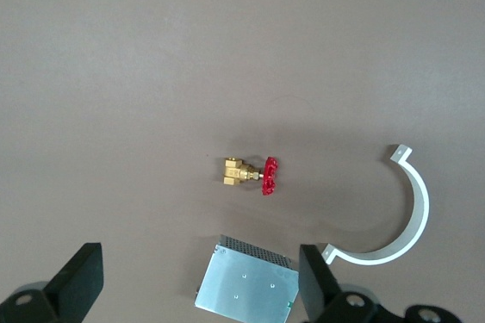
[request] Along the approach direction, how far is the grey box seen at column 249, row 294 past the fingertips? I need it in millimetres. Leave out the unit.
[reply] 283
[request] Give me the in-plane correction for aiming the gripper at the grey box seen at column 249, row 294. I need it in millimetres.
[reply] 48 to the right, then 183 down
